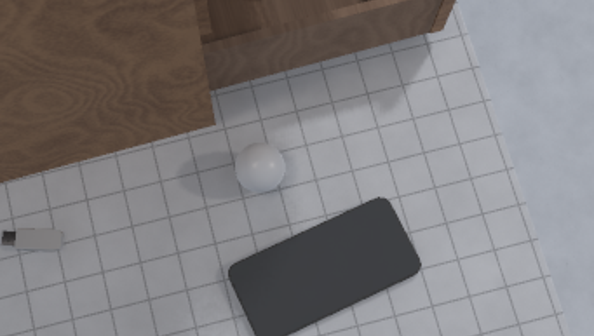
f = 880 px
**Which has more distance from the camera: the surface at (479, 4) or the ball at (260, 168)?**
I think the surface at (479, 4).

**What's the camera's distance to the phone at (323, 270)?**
About 747 millimetres from the camera.

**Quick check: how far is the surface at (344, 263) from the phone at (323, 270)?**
Looks like 19 millimetres.

